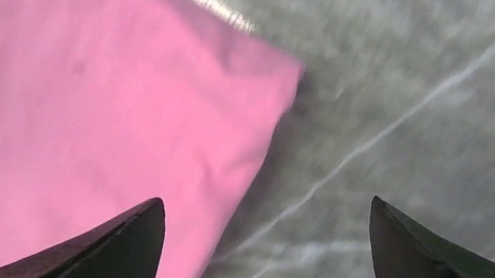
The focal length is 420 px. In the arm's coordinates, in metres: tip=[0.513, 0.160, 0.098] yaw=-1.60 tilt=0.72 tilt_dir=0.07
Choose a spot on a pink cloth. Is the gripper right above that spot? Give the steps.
Pink cloth: at (94, 95)
Where the gripper would land: (285, 167)
Offset right in the image ~ -0.096 m
Offset up in the image ~ 0.039 m
Image right, in the arm's axes = (cos(yaw), sin(yaw)) = (cos(-1.60), sin(-1.60)) = (-0.029, -1.000)
Image up, in the arm's axes = (-sin(yaw), cos(yaw)) = (1.000, -0.029)
Move = offset right * image right + offset up * image up = -0.096 * (-0.029, -1.000) + 0.039 * (1.000, -0.029) = (0.042, 0.095) m
New position = tip + move = (0.513, 0.160) + (0.042, 0.095) = (0.555, 0.255) m
Distance to move = sqrt(0.042**2 + 0.095**2) = 0.104 m
Lined up (within 0.02 m)? 0.104 >= 0.02, so no
